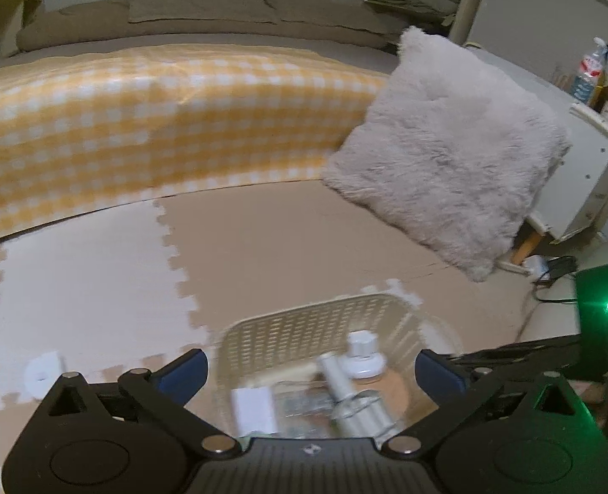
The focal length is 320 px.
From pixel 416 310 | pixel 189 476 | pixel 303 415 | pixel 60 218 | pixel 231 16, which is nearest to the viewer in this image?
pixel 189 476

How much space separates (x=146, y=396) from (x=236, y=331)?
0.160 metres

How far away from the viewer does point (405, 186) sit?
0.494m

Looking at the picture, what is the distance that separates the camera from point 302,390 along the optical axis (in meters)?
0.286

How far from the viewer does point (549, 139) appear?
0.391 metres

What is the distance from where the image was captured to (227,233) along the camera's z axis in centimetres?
45.1

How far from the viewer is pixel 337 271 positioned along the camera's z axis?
1.430 feet

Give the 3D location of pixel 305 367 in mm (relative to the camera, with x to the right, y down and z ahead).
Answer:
(2, 123, 308)

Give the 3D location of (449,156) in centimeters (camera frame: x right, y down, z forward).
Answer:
(22.4, -14.6, 44.3)

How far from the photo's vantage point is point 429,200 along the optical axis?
47.7cm

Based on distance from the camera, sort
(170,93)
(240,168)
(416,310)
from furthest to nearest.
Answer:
(240,168) → (170,93) → (416,310)

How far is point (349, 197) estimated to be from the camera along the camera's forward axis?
574 millimetres

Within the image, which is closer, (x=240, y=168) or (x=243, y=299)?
(x=243, y=299)

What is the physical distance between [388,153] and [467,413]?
0.492 m

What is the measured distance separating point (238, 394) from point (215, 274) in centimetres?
17.3

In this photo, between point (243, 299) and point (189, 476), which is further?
point (243, 299)

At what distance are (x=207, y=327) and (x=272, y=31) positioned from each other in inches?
60.30

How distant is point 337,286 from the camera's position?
1.368ft

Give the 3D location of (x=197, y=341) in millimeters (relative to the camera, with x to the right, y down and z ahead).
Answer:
(-115, 99, 313)

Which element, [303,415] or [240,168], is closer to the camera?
[303,415]

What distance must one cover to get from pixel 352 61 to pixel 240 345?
59.78 inches

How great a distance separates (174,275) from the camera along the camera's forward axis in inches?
14.63

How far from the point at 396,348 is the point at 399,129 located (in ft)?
1.186
